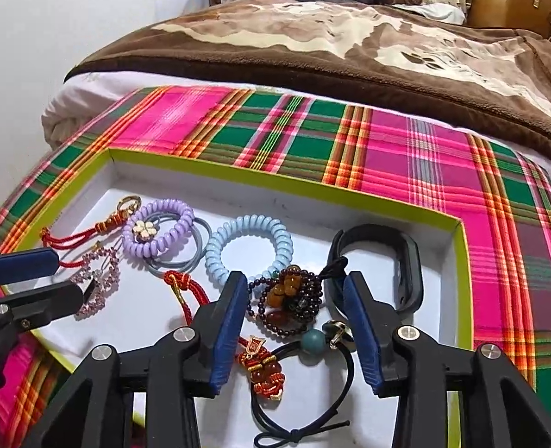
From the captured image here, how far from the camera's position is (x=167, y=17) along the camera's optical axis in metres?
1.509

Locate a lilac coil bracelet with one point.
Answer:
[159,231]

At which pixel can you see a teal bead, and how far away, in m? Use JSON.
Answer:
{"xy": [312, 341], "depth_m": 0.128}

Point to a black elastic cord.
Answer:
[309, 412]

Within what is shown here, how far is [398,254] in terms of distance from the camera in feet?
0.519

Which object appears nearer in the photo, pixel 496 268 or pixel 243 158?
pixel 496 268

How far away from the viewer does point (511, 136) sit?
30.9 centimetres

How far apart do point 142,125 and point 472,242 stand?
13.57 inches

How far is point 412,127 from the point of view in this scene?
0.853 ft

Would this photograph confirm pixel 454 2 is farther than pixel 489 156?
Yes

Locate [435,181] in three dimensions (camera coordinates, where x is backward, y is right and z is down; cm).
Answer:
(-21.3, 13.5, -3.5)

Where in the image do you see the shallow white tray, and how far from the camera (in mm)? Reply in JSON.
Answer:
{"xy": [458, 249], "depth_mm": 139}

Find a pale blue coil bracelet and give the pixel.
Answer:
[249,249]

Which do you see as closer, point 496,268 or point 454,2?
point 496,268

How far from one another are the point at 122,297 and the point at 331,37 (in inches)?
32.78

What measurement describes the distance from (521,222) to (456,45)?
105.4 cm

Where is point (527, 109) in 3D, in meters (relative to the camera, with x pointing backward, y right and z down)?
(-0.397, 0.544, -0.242)

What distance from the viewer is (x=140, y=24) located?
4.363 ft

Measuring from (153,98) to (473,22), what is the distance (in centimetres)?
238.5

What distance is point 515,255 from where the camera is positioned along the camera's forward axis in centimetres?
15.6

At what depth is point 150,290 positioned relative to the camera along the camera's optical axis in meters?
0.159

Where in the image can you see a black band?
(388, 263)

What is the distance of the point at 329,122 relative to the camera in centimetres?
27.0
